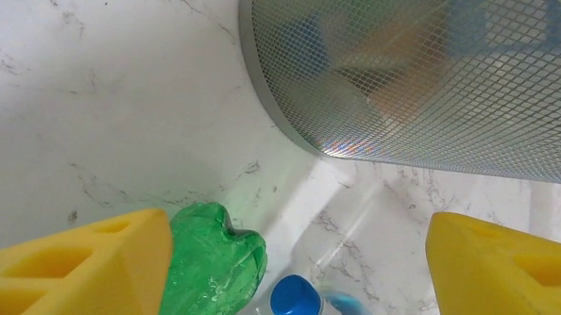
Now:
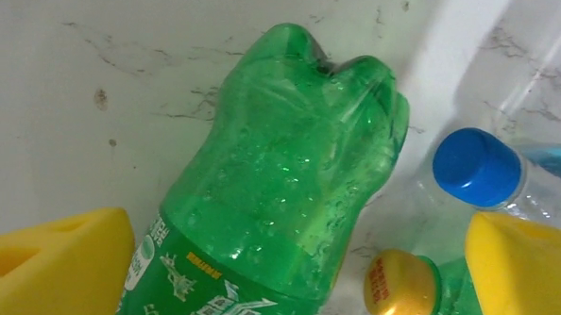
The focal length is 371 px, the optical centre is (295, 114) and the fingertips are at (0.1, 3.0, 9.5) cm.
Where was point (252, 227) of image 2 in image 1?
out of view
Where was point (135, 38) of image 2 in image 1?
[110, 181]
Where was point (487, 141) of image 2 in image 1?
[305, 285]
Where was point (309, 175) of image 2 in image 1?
[213, 294]
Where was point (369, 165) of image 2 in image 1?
[243, 292]
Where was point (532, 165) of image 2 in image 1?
[326, 304]
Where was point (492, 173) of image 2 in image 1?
[304, 306]
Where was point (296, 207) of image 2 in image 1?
[202, 312]
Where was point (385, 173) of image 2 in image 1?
[249, 298]
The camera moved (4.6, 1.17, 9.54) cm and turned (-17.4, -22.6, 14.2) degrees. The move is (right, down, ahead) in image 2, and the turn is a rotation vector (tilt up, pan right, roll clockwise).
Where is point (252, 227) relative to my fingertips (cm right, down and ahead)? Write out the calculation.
Same point in image 1: out of view, so can't triangulate
Estimated depth: about 9.4 cm
Right of the camera = (x - centre x) * depth / focal length = (252 - 295) * 9.4 / 371 = -1.1 cm
Down from the camera = (y - centre y) * depth / focal length = (227 - 114) * 9.4 / 371 = 2.9 cm
Offset = (right, down, depth) - fingertips = (-1.1, 2.9, 9.4) - (0.1, 3.0, 9.5) = (-1.2, -0.1, -0.1) cm
Between the fingers? yes
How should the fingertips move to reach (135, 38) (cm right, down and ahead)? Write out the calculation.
Same point in image 1: (110, 181)
Lens distortion: small
Corrected for the turn = (110, 181) rotated by (17.4, 22.6, -14.2) degrees = (277, 87)
Disparity in x = 277 - 135 = 142 px
Pixels from centre = 277 - 295 = -18 px
Depth = (focal length * move right - pixels from centre * move ahead) / disparity = (371 * 4.6 - (-18) * 9.54) / 142 = (1706.6 - (-171.72)) / 142 = 1878.32 / 142 = 13.2 cm
Right of the camera = (x - centre x) * depth / focal length = (135 - 295) * 13.2 / 371 = -5.7 cm
Down from the camera = (y - centre y) * depth / focal length = (38 - 114) * 13.2 / 371 = -2.7 cm
Offset = (right, down, depth) - fingertips = (-5.7, -2.7, 13.2) - (0.1, 3.0, 9.5) = (-5.8, -5.7, 3.7) cm
Between the fingers? no
